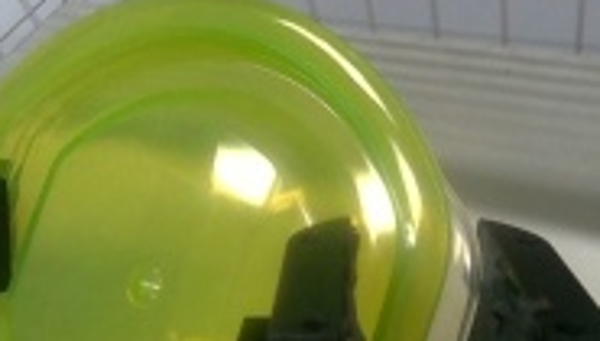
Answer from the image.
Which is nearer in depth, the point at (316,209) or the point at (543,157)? The point at (316,209).
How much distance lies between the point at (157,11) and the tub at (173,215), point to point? 35 mm.
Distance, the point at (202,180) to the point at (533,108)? 132 mm.
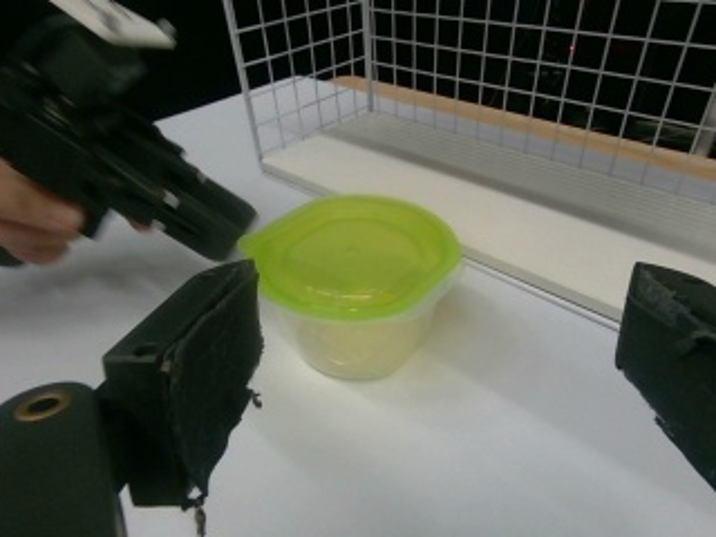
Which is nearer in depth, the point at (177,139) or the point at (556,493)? The point at (556,493).
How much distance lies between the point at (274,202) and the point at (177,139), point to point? 190 mm.
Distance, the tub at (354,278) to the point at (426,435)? 82 mm.
